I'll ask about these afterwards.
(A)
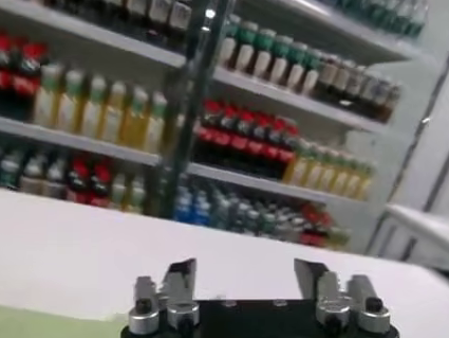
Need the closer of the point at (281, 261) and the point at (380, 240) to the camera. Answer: The point at (281, 261)
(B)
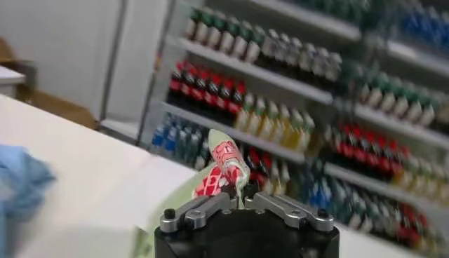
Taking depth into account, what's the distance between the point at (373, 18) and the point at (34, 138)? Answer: 1.41m
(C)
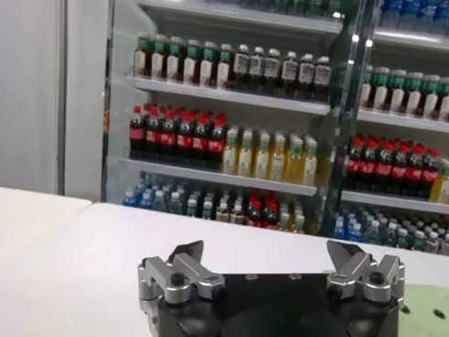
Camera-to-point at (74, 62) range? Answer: 1.96m
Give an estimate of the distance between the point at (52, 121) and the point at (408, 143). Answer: 2.15m
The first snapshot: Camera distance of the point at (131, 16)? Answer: 1.18m
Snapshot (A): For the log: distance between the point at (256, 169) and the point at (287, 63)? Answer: 0.43m
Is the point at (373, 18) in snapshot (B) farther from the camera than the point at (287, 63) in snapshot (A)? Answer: No
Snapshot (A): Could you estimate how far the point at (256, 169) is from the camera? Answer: 1.44m
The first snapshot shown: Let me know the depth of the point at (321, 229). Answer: 1.57m
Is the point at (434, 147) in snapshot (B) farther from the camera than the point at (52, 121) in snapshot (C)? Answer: No
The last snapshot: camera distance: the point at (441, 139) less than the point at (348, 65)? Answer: No
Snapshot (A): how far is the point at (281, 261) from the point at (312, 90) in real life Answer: 1.01m
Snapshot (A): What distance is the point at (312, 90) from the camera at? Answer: 1.44m
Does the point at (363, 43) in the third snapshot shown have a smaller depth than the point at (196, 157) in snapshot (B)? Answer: Yes
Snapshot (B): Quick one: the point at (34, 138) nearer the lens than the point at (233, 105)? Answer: Yes
